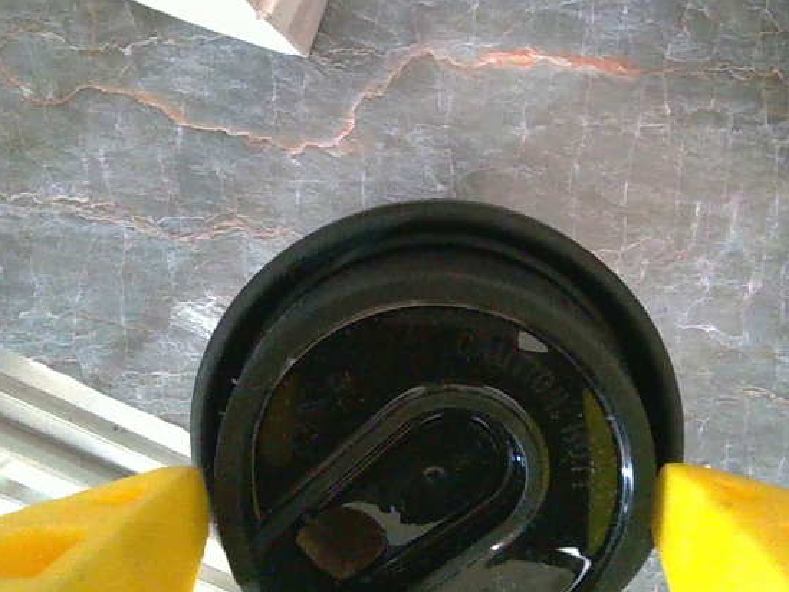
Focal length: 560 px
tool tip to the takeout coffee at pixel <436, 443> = 1 cm.
